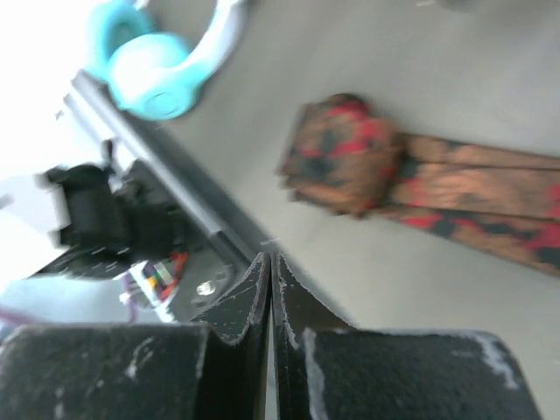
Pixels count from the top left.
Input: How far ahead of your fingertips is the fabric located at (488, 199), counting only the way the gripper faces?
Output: 7.2 centimeters.
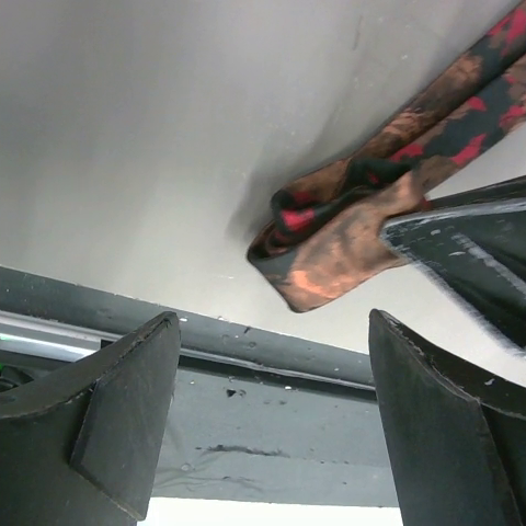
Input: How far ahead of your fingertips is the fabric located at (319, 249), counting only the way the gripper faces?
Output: 5.5 centimeters.
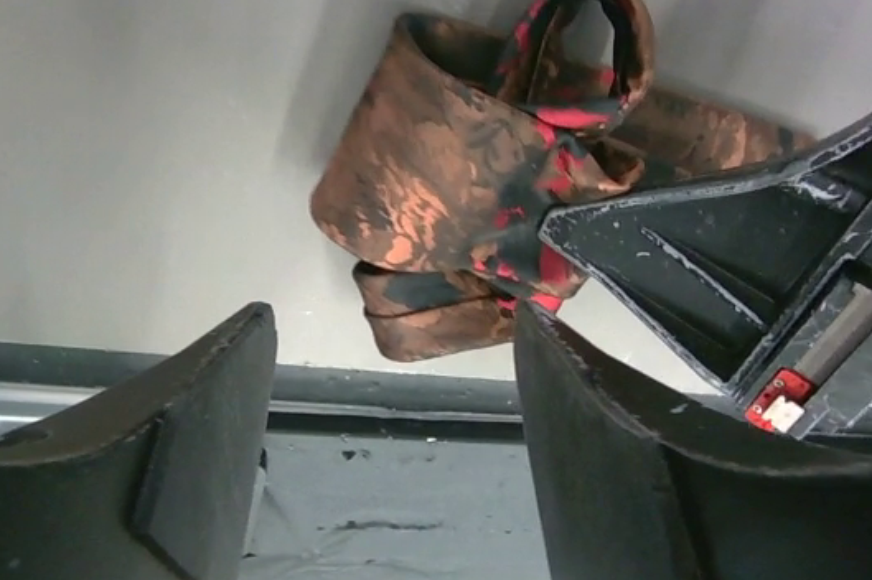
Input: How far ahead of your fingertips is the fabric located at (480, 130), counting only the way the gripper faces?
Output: 5.8 centimeters.
